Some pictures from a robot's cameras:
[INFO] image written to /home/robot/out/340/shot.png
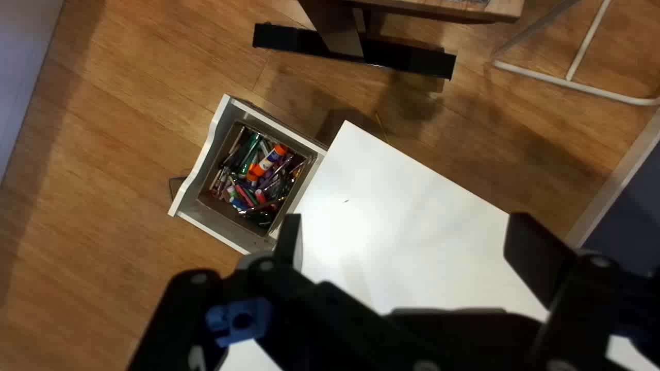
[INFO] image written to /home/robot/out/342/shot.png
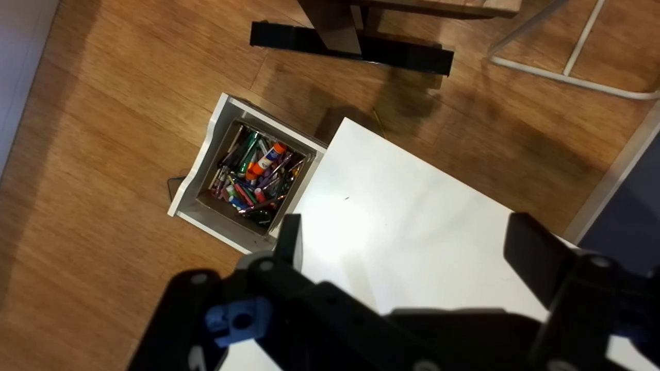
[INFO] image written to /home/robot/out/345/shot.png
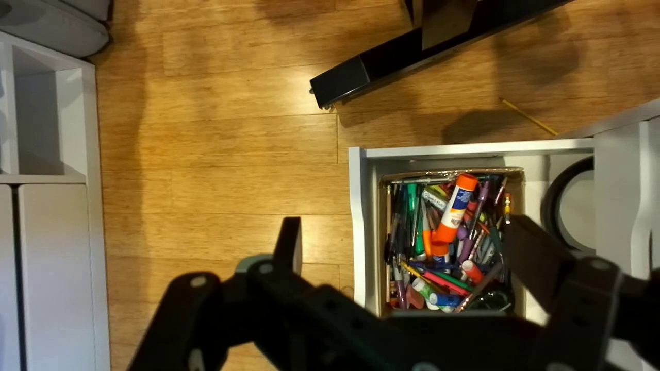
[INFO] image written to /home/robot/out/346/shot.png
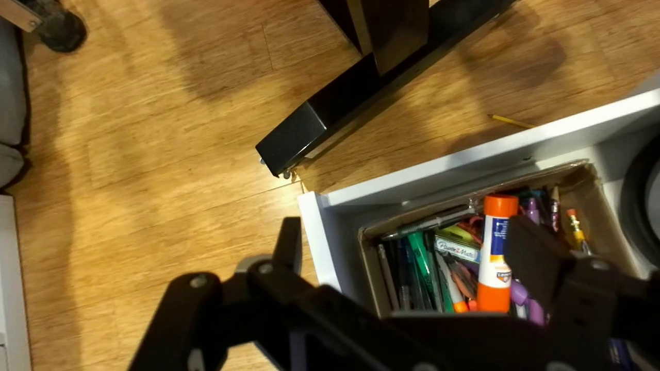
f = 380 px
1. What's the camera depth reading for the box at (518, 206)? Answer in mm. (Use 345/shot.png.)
534
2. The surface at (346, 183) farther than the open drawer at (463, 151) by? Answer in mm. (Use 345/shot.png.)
528
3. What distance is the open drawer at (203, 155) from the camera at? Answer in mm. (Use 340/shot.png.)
896
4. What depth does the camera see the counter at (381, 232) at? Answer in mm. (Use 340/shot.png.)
585
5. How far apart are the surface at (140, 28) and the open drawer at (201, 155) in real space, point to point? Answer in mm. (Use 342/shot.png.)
805
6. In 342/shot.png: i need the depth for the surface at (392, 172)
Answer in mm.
570
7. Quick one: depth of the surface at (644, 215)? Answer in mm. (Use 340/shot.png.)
1125
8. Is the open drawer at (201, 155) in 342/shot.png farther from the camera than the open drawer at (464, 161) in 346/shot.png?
Yes
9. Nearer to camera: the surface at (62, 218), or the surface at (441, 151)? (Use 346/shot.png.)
surface at (441, 151)
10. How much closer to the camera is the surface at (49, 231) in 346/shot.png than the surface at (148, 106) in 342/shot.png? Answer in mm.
394
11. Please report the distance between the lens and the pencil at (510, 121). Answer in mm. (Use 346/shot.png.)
747
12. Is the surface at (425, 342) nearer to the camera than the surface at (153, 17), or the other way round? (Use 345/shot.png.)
surface at (425, 342)
